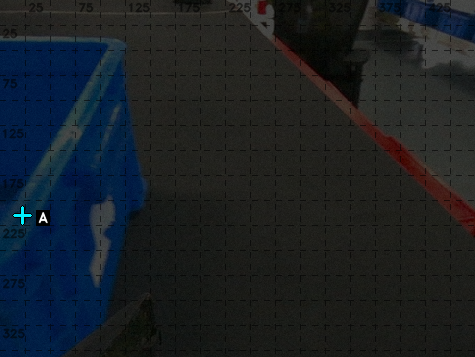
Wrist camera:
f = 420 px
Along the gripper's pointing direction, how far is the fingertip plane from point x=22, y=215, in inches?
Roughly 3.6 inches.

